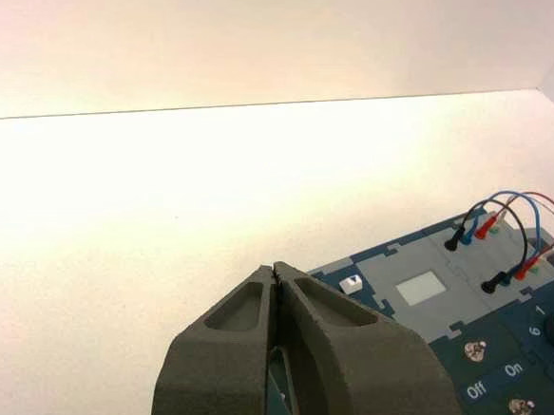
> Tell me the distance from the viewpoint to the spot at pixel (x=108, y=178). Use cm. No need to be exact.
~57 cm.
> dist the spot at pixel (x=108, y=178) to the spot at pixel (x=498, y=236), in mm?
~505 mm.
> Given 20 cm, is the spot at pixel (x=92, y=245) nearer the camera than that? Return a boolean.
False
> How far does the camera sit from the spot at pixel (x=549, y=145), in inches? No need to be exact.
~30 in.
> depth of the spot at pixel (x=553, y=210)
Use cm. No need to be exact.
~66 cm.
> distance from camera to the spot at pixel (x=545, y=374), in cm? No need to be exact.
~38 cm.
